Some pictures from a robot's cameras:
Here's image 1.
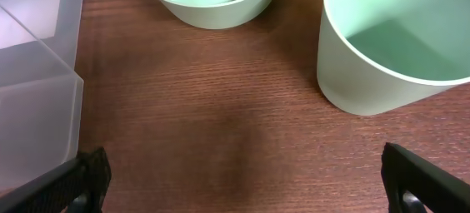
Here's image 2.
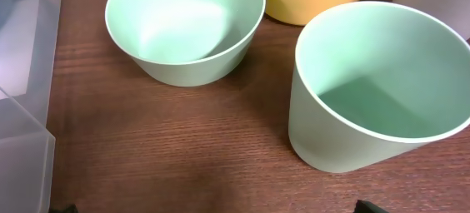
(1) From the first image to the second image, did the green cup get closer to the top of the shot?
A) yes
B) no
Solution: B
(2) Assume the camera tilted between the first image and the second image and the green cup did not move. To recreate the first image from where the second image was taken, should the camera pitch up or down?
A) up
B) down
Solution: B
